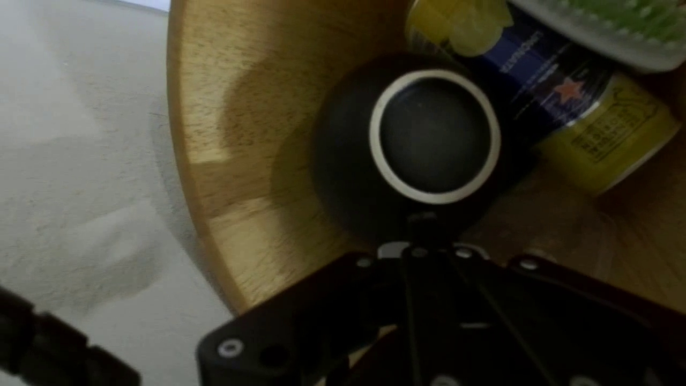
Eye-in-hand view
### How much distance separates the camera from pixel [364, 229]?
7.4 inches.

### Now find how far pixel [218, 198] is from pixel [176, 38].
3.6 inches.

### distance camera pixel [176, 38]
8.5 inches.

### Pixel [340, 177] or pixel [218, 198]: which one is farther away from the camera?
Pixel [218, 198].

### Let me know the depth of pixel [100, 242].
9.5 inches.

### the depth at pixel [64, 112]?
12.0 inches.

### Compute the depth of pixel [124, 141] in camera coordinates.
12.1 inches.

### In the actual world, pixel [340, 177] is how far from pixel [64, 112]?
10.1 inches.

